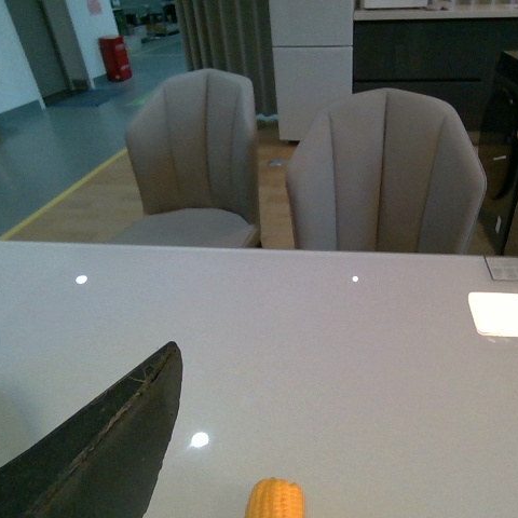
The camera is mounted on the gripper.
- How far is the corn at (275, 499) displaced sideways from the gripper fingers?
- 49 mm to the left
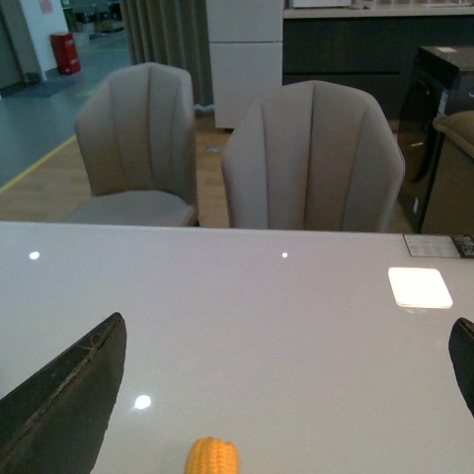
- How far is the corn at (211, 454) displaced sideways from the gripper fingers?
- 49 mm to the left
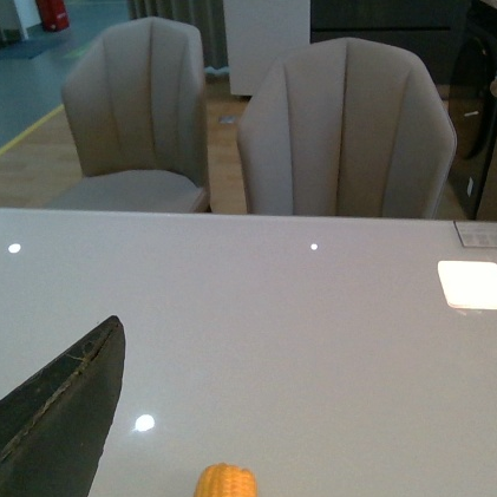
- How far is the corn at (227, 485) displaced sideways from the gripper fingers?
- 49 mm to the left
